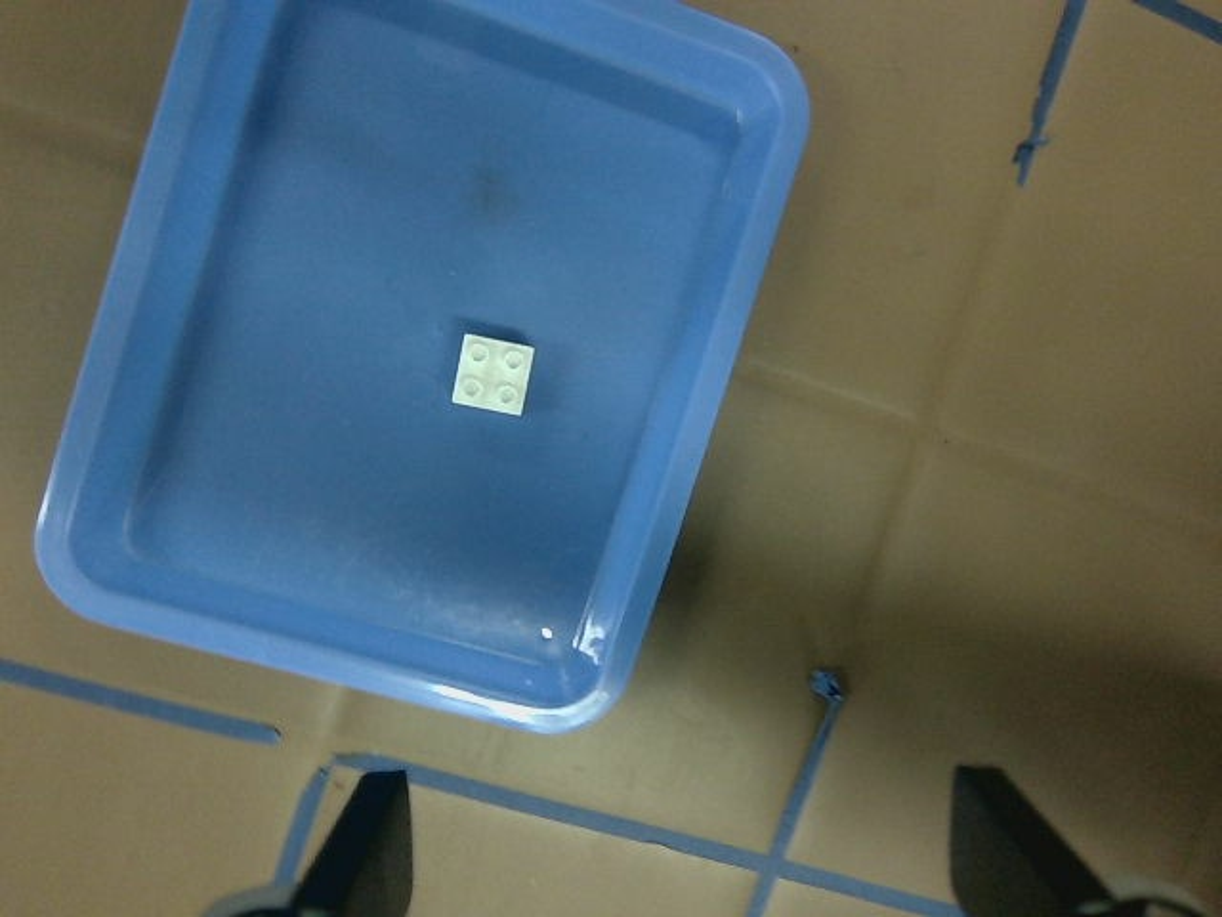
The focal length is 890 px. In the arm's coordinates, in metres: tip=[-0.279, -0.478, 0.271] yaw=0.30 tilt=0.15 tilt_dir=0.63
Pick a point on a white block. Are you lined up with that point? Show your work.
White block: at (493, 367)
Where the gripper would land: (564, 544)
Error right in the picture ≈ -0.032 m
Error up in the picture ≈ 0.086 m
Picture right, in the arm's axes = (cos(yaw), sin(yaw)) = (cos(0.30), sin(0.30)) = (0.955, 0.296)
Picture up, in the arm's axes = (-sin(yaw), cos(yaw)) = (-0.296, 0.955)
Move = error right * picture right + error up * picture up = -0.032 * (0.955, 0.296) + 0.086 * (-0.296, 0.955) = (-0.056, 0.073) m
Target = tip + move = (-0.279, -0.478) + (-0.056, 0.073) = (-0.335, -0.405) m
Distance to move = sqrt((-0.056)^2 + 0.073^2) = 0.092 m
Lined up (within 0.02 m)? 0.092 >= 0.02, so no
